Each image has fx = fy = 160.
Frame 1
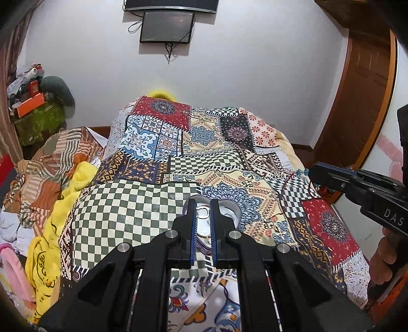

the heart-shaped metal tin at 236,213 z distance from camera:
25.9 cm
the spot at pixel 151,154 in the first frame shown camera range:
44.4 cm
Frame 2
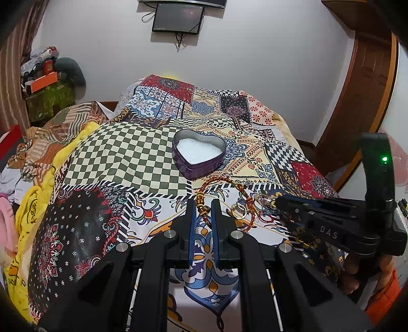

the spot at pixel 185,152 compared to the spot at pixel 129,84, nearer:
the spot at pixel 185,152
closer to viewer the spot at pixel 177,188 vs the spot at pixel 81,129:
the spot at pixel 177,188
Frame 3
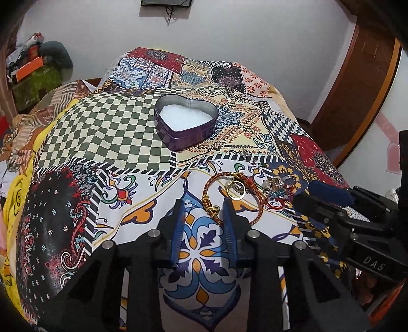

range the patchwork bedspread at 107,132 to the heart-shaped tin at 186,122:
12.2 cm
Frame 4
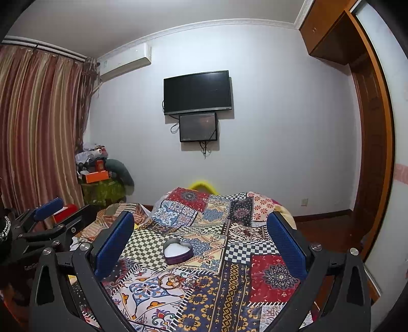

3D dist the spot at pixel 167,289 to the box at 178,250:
18.3 cm
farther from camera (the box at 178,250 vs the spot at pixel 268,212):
the spot at pixel 268,212
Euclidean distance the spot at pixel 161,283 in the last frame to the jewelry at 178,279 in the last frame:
4.8 cm
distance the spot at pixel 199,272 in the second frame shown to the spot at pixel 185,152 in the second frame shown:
20.1 cm
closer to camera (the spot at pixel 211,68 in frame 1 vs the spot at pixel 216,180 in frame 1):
the spot at pixel 216,180 in frame 1
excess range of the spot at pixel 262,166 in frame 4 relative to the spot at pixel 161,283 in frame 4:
124.6 cm
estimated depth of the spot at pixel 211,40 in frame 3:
104.0 cm
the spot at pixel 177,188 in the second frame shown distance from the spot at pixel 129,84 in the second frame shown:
142.1 cm
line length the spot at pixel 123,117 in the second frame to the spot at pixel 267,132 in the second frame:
55.1 cm
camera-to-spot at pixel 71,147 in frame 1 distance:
63.1 cm
